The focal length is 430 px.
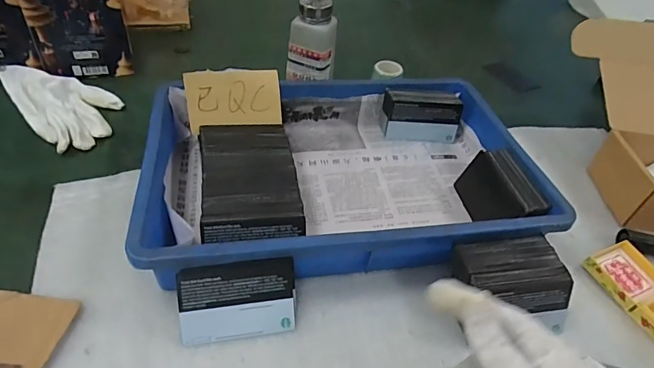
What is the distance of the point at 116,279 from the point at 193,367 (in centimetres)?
10.3

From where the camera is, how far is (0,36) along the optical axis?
20.59 inches

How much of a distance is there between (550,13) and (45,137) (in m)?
0.986

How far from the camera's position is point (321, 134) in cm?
52.8

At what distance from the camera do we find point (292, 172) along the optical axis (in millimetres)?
406

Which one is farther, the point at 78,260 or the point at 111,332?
the point at 78,260

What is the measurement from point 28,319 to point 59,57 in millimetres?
367

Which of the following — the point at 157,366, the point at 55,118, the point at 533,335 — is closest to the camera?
the point at 533,335

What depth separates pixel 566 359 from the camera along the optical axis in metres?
0.226

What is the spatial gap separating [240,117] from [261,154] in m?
0.056

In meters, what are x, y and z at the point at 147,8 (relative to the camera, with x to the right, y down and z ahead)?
(-0.293, -0.287, 0.704)

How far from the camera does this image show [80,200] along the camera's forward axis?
420mm

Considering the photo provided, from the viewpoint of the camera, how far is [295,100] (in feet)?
1.666

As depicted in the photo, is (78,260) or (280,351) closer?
(280,351)

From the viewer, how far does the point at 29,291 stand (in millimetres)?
342

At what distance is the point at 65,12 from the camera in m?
0.512

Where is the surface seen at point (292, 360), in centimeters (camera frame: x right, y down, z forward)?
(-2.6, 13.4, 32.8)

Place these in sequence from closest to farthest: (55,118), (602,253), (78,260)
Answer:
(78,260)
(602,253)
(55,118)

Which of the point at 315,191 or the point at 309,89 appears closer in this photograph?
the point at 315,191

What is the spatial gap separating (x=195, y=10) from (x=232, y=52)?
0.490 feet

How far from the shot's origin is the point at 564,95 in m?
0.672

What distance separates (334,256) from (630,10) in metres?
0.855

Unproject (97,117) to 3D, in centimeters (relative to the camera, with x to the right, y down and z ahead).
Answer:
(-26.6, -7.7, 50.0)
